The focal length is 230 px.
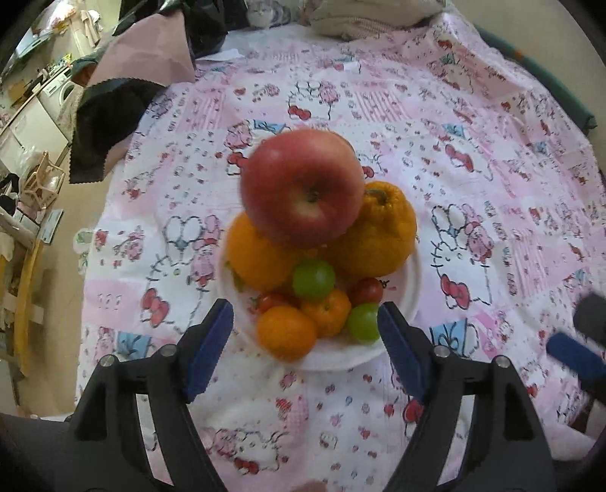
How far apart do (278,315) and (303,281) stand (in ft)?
0.104

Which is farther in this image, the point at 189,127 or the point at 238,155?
the point at 189,127

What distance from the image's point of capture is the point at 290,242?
14.2 centimetres

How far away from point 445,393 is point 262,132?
36.0 centimetres

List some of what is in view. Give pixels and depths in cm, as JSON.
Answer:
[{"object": "white plate", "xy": [411, 280], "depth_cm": 20.7}]

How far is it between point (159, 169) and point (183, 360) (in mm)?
322

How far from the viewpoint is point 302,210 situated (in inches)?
4.98

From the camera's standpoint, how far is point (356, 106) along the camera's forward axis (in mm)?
363

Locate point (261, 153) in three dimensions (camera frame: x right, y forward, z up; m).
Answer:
(-0.025, 0.126, 0.051)

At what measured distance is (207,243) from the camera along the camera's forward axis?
24.1 cm

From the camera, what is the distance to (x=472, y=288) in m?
0.214

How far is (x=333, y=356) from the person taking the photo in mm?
175

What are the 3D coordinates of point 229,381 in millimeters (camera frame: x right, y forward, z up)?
(-68, 177, -126)

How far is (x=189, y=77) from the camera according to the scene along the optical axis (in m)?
0.393

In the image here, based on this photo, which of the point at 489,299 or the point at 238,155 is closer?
the point at 489,299

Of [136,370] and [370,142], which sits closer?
[136,370]

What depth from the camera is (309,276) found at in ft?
0.569

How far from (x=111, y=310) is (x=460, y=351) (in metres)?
0.392
